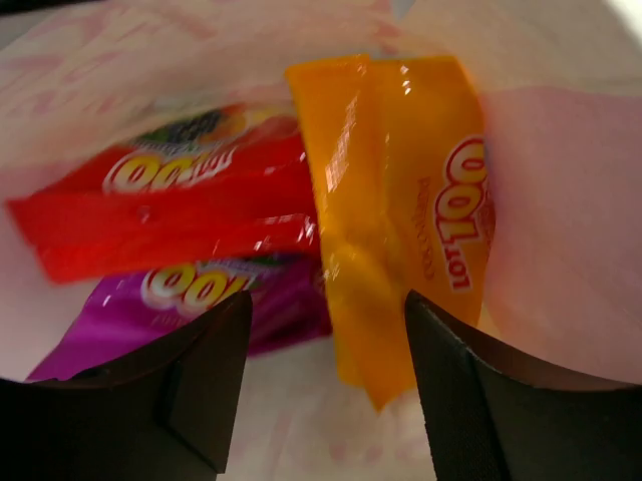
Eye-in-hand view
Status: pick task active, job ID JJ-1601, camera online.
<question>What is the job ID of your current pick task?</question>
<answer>The job ID is JJ-1601.</answer>
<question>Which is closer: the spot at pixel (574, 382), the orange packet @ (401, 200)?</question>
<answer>The spot at pixel (574, 382)</answer>
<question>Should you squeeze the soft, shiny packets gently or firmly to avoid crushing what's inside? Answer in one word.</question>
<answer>Gently</answer>
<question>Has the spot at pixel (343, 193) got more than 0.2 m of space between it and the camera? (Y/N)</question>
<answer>N</answer>
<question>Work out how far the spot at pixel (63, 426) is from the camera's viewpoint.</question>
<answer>0.051 m</answer>
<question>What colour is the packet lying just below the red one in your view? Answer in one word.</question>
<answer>Purple</answer>
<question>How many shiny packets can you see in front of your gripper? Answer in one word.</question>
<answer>Three</answer>
